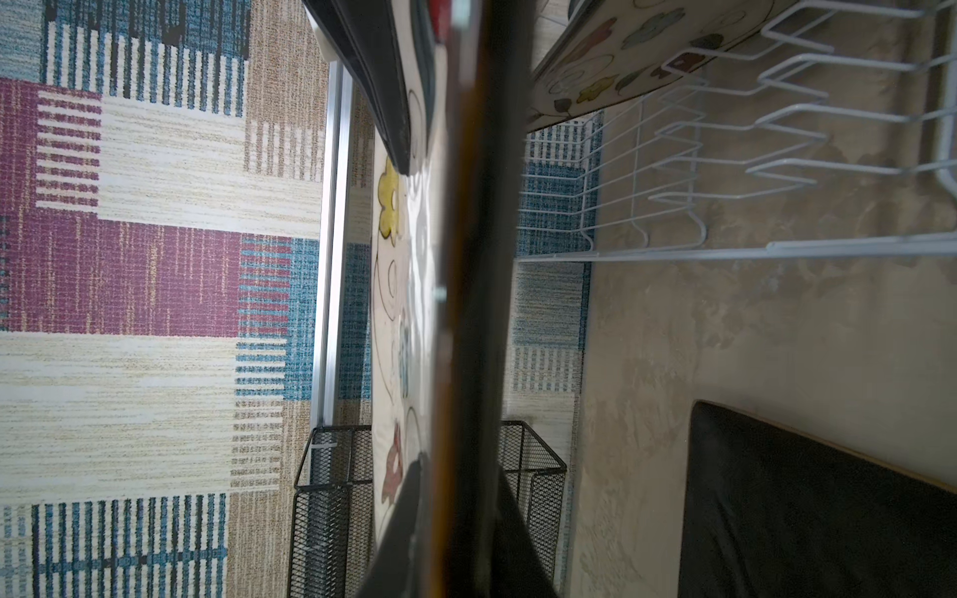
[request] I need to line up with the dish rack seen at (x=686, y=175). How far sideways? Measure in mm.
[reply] Right by 231 millimeters.
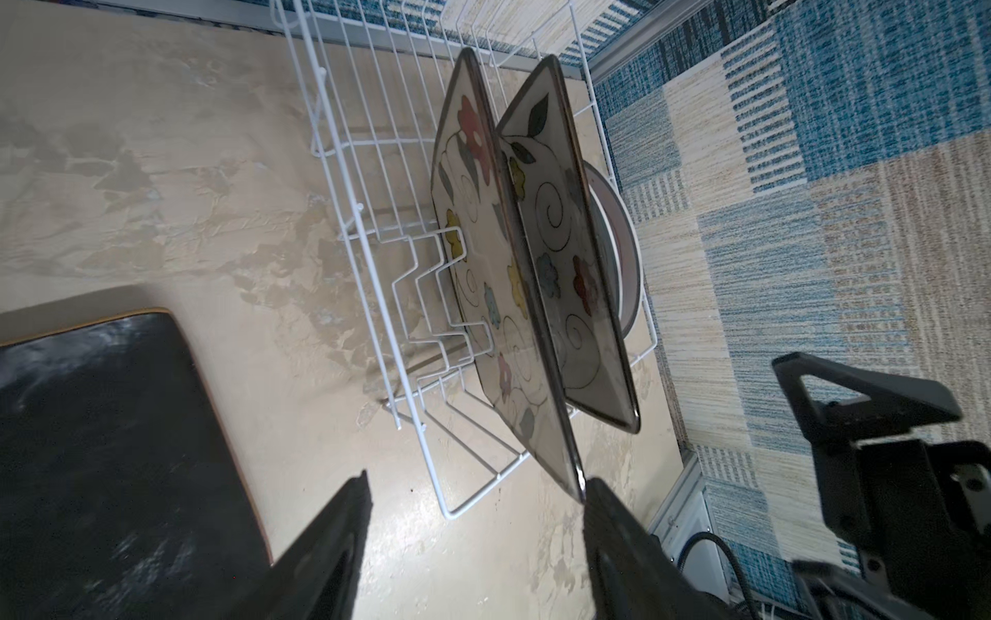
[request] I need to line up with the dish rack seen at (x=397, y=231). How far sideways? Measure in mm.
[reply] Left by 85 millimeters.
